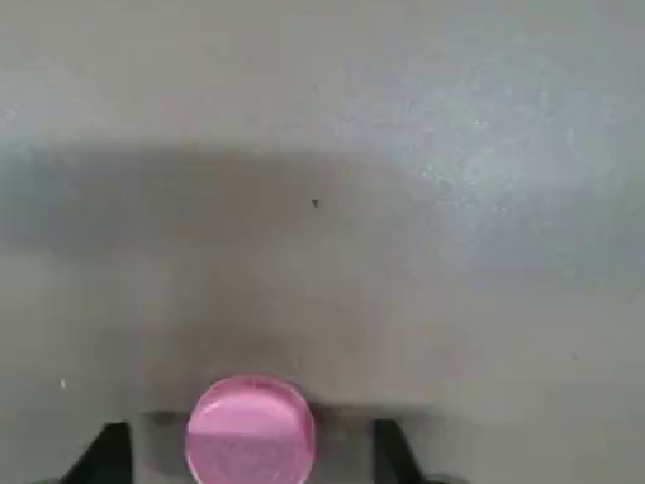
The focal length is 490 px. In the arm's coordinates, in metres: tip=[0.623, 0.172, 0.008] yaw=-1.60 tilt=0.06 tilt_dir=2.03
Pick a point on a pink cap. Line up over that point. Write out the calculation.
Pink cap: at (252, 442)
Spot straight below the gripper: (256, 431)
Offset right in the picture ≈ 0.001 m
Offset up in the picture ≈ 0.003 m
Picture right, in the arm's axes = (cos(yaw), sin(yaw)) = (cos(-1.60), sin(-1.60)) = (-0.029, -1.000)
Picture up, in the arm's axes = (-sin(yaw), cos(yaw)) = (1.000, -0.029)
Move = offset right × picture right + offset up × picture up = 0.001 × (-0.029, -1.000) + 0.003 × (1.000, -0.029) = (0.003, -0.001) m
New position = tip + move = (0.623, 0.172) + (0.003, -0.001) = (0.626, 0.171) m
Distance to move = √(0.003² + (-0.001)²) = 0.003 m
Lined up to begin with (within 0.02 m)? 0.003 < 0.02, so yes
